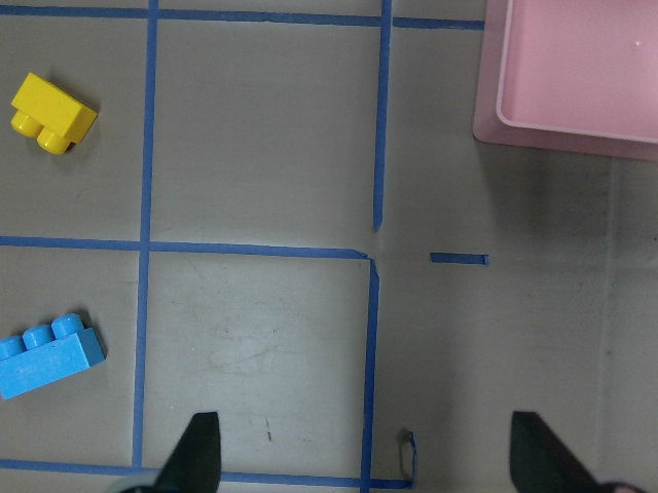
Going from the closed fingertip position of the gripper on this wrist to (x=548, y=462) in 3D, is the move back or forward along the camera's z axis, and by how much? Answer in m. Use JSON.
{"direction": "back", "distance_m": 0.039}

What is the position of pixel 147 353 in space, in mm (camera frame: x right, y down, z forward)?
(-196, 114, 501)

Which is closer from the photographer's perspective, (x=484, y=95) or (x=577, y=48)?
(x=484, y=95)

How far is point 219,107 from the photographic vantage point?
49.4 cm

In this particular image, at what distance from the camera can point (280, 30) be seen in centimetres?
49.2

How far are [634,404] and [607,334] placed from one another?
80 mm

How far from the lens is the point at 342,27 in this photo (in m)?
0.49

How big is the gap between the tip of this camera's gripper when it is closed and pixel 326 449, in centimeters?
37.4

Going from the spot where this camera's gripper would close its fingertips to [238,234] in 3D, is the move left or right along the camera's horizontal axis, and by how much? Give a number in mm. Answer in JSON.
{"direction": "left", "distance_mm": 112}

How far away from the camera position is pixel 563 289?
0.49 meters

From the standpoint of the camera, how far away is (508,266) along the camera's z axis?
19.45 inches

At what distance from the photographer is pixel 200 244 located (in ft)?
1.63

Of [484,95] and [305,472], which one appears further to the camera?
[305,472]

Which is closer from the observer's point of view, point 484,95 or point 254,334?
point 484,95

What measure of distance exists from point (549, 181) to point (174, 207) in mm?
391

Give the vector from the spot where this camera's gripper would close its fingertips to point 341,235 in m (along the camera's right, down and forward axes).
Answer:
(-0.003, -0.069, 0.335)

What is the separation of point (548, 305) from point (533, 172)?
140mm

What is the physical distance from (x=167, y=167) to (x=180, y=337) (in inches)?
7.02

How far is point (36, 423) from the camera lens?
0.51 m

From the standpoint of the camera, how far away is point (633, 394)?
49.5cm

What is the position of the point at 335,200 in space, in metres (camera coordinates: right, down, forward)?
(0.002, -0.047, 0.495)

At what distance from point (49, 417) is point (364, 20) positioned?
0.53m

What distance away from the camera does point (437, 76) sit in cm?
49.1

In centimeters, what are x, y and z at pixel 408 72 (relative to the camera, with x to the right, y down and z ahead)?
(7.8, -17.9, 49.1)

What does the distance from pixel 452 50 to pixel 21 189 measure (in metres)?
0.47
